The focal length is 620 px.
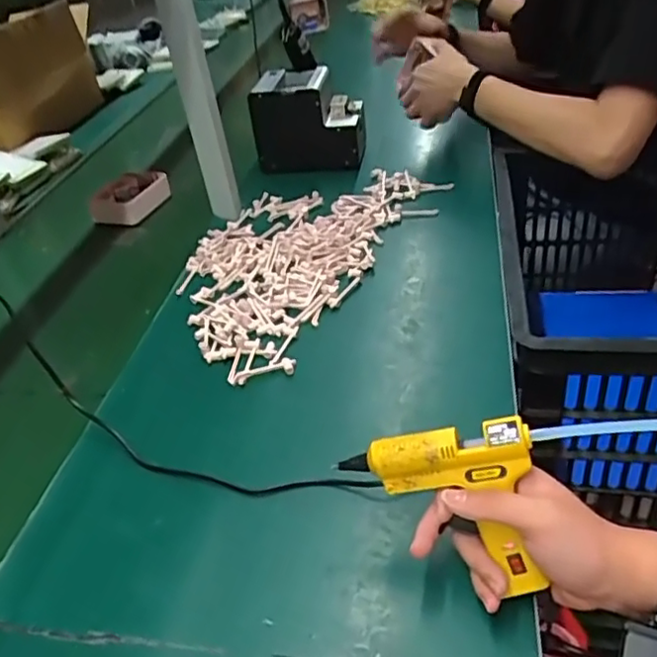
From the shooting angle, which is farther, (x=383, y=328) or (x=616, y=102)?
(x=616, y=102)

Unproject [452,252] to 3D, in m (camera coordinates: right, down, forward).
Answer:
(0.175, -0.107, 0.876)

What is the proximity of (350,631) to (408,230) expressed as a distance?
599 mm

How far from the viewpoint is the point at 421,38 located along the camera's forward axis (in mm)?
1073

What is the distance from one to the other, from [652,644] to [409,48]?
3.294ft

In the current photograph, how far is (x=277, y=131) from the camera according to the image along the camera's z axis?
1.063m

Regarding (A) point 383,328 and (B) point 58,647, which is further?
(A) point 383,328

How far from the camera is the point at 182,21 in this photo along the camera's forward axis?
0.824 metres

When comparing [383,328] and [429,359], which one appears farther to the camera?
[383,328]

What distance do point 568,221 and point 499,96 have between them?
0.351 m

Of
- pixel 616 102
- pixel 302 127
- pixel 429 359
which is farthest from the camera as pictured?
pixel 302 127

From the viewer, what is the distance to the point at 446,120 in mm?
1083

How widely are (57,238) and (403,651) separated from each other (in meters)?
1.268

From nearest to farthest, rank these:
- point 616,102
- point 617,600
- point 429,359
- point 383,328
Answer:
1. point 617,600
2. point 429,359
3. point 383,328
4. point 616,102

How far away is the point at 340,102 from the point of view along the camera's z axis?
1.088 metres

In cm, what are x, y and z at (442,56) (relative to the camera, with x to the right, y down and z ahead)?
(18.3, -43.6, 99.6)

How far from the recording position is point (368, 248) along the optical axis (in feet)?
2.862

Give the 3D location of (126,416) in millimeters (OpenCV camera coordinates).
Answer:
(-224, 97, 687)

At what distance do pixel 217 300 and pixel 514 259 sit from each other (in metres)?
0.375

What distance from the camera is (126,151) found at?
143.8 cm

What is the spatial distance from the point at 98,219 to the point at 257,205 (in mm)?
284

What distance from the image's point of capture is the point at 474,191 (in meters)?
1.007

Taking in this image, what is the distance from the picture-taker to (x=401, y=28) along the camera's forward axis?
1.085 meters
